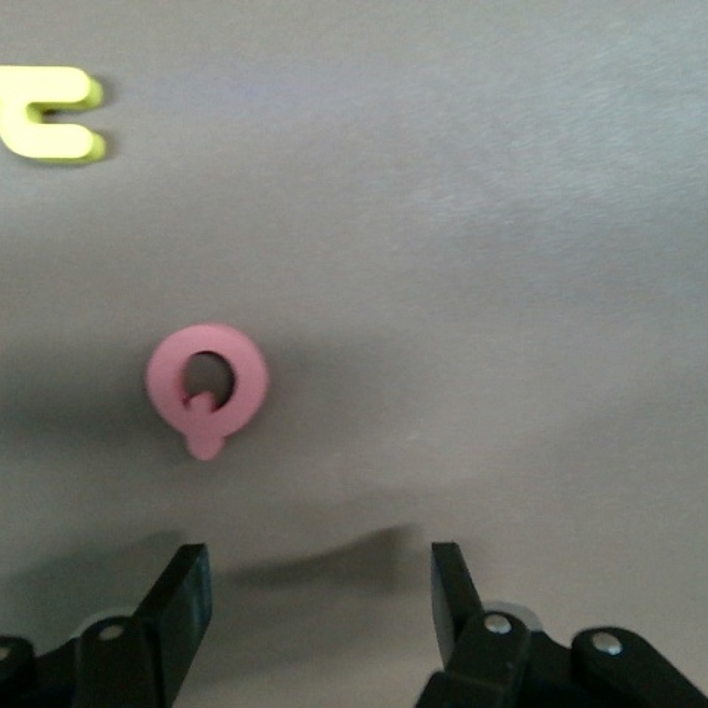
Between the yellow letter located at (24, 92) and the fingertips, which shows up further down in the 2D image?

The fingertips.

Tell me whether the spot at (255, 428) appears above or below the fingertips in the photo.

Above.

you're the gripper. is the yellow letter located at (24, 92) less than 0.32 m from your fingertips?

Yep.

